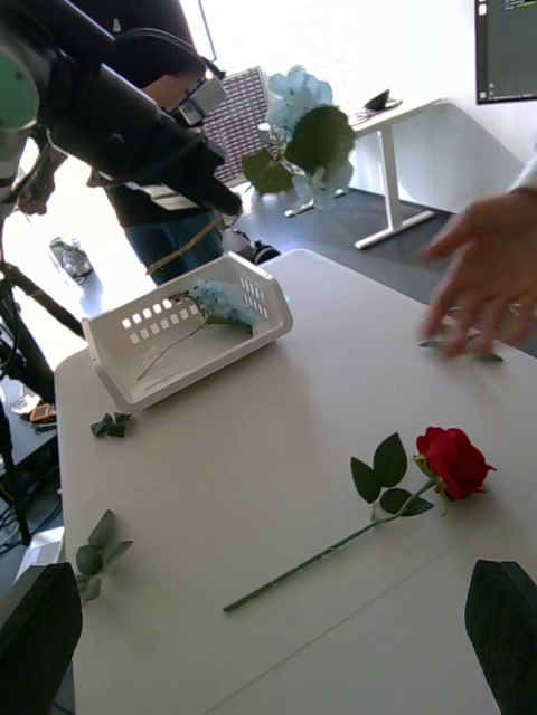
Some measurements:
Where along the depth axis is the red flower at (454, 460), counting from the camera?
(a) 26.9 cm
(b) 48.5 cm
b
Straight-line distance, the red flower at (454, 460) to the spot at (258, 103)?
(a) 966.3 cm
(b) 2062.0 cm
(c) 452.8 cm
c
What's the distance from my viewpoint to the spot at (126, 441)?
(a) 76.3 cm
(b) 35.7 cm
a
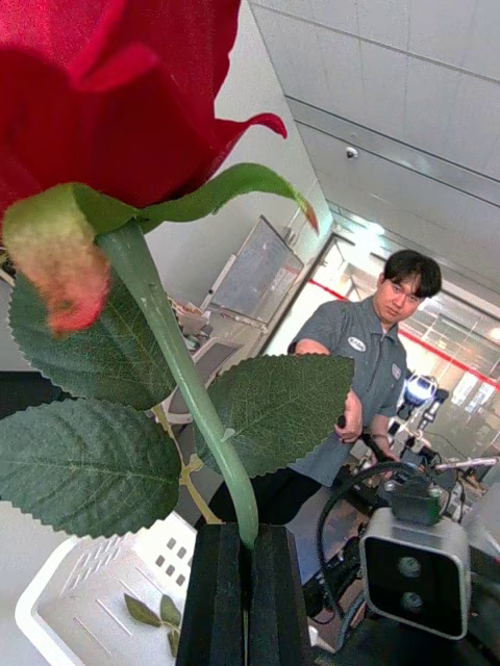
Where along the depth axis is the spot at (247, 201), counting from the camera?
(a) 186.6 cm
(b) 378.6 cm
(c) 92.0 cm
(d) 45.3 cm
b
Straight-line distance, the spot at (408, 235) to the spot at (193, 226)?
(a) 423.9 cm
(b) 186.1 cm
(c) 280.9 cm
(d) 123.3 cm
c
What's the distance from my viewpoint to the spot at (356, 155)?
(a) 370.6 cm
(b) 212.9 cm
a
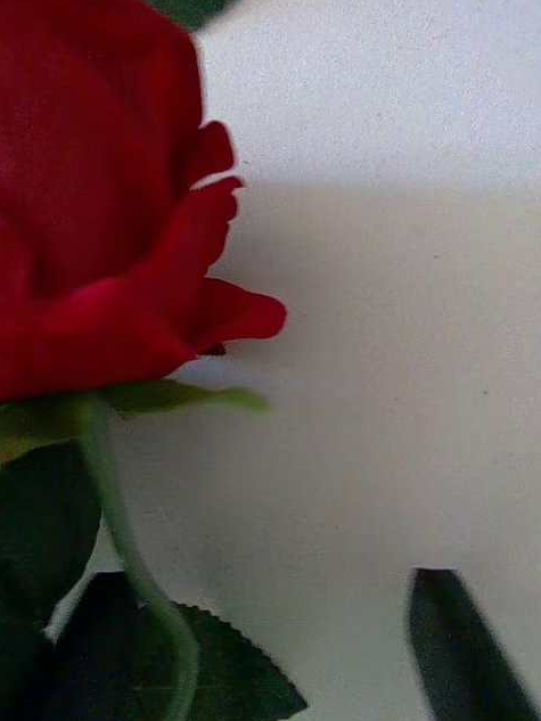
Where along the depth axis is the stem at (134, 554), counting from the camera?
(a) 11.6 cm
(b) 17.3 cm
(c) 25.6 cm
a
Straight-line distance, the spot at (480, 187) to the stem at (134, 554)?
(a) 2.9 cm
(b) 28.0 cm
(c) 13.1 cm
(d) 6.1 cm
c
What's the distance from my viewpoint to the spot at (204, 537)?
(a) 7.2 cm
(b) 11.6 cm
b
